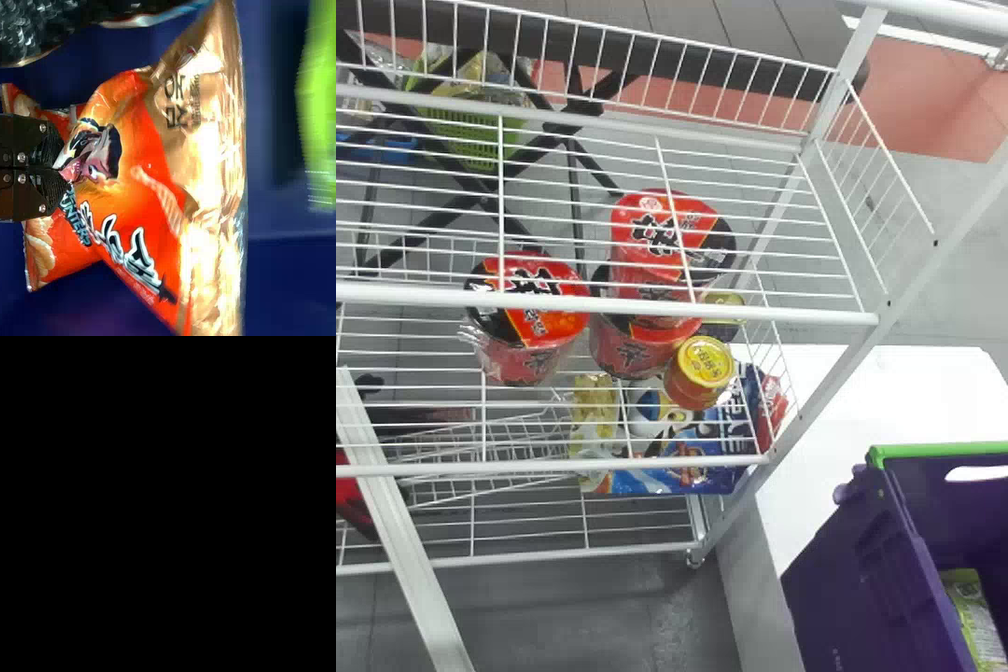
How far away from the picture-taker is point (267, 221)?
242mm

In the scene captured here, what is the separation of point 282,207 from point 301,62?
0.12 metres

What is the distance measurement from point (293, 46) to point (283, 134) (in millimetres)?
69

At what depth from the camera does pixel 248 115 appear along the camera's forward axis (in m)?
0.23

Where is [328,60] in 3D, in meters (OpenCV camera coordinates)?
(0.100, -0.067, 0.172)

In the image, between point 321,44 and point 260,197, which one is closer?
point 321,44

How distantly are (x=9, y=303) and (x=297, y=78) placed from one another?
29.8 cm

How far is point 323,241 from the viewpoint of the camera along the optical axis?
0.24m

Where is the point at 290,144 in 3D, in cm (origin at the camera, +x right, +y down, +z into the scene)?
(10.1, -1.9, 22.9)

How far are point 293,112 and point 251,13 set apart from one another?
8.4 centimetres

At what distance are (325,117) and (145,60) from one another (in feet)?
0.43

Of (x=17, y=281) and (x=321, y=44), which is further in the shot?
(x=17, y=281)

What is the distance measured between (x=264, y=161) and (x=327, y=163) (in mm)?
59

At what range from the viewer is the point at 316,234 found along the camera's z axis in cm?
23.9

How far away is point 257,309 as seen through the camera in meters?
0.18

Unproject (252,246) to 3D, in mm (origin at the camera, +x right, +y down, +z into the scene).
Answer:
(72, 68, 239)

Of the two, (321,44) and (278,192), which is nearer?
(321,44)

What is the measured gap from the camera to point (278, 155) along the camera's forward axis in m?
0.23

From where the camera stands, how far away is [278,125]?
227 millimetres

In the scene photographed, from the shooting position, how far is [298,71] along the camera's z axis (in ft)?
0.72

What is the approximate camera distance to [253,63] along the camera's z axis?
219 mm
